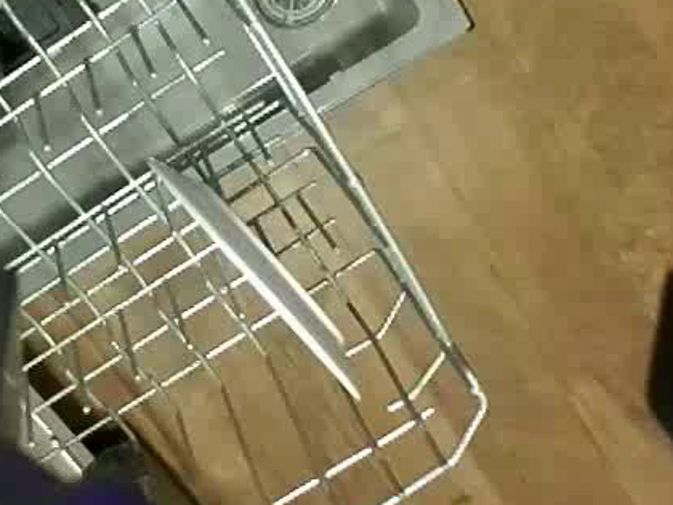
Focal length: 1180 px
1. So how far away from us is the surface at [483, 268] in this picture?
About 1.66 m.
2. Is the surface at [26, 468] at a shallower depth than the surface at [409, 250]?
Yes.
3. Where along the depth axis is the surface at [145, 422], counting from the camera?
About 1.61 m.
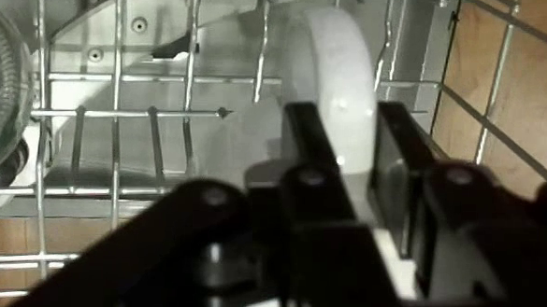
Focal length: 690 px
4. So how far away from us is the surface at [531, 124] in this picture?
About 1.17 m.
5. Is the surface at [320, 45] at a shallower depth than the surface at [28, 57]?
Yes.
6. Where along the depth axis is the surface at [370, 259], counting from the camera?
About 0.10 m.
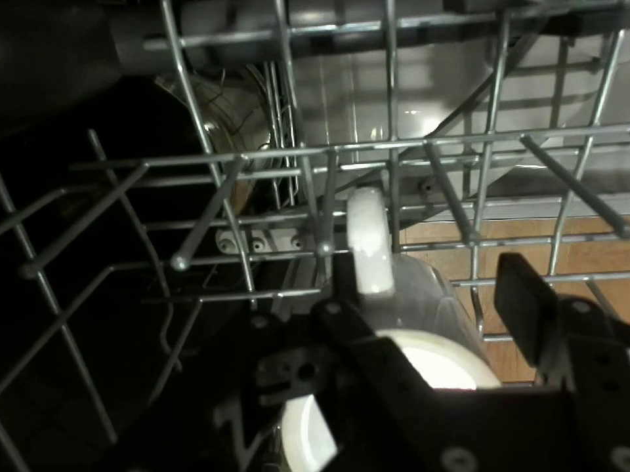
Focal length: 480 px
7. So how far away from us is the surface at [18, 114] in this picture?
About 0.17 m.
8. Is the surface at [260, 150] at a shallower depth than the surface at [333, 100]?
Yes.
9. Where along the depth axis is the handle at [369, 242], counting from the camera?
About 0.17 m.
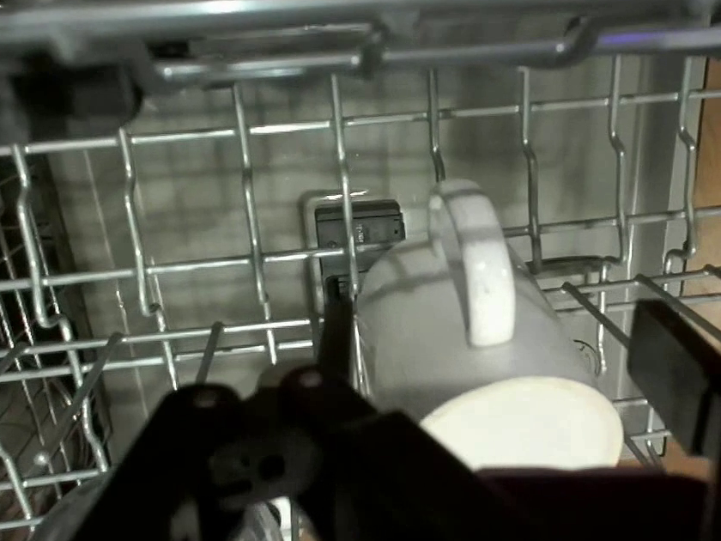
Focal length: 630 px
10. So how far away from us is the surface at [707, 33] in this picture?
About 0.12 m.
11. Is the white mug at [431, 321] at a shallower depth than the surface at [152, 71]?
No.
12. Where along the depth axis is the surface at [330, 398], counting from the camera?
About 0.12 m.
